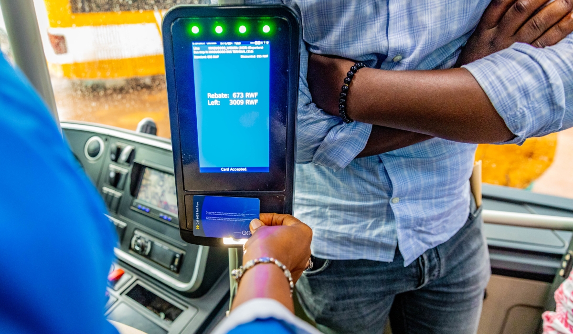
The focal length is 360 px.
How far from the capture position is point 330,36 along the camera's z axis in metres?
0.59

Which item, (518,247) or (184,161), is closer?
(184,161)

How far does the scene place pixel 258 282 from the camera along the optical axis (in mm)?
407

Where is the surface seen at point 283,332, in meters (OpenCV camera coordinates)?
(0.00, 0.15, 0.32)

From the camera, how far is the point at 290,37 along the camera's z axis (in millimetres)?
502

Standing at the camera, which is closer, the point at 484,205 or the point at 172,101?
the point at 172,101

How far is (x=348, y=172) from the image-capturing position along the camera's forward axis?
723 millimetres

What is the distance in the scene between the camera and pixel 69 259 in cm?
26

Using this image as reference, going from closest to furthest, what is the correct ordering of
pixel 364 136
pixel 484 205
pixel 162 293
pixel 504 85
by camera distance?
pixel 504 85 < pixel 364 136 < pixel 162 293 < pixel 484 205

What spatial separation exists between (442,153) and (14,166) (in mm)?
685

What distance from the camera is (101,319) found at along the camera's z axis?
0.98 ft

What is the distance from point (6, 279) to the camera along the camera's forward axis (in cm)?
23

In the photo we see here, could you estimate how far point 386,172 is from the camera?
0.71m

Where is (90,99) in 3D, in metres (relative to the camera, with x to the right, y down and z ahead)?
(-0.98, -0.34, 1.78)

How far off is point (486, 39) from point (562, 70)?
120 millimetres

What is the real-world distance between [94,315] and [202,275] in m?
0.78

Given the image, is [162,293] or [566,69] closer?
[566,69]

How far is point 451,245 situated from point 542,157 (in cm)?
136

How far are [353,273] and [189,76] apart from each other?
0.52 meters

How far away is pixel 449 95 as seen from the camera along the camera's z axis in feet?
1.78

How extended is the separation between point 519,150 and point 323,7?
1672 millimetres

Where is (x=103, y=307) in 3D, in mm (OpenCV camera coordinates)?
(-155, 119, 302)

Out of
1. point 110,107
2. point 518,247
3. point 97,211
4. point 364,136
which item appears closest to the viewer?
point 97,211
